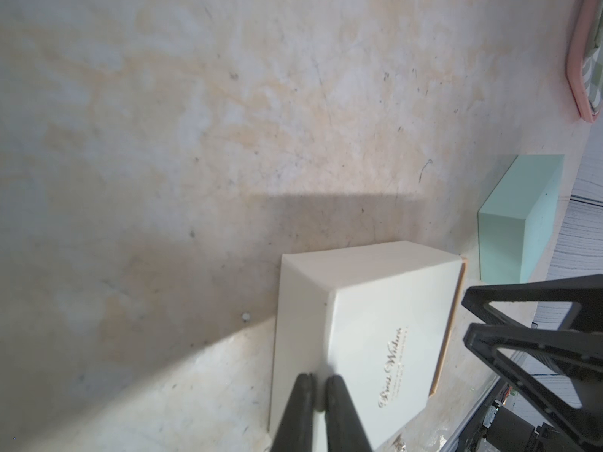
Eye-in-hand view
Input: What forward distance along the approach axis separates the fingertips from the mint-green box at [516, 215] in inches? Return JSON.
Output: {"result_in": 5.1}
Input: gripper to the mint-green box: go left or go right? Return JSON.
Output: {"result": "right"}
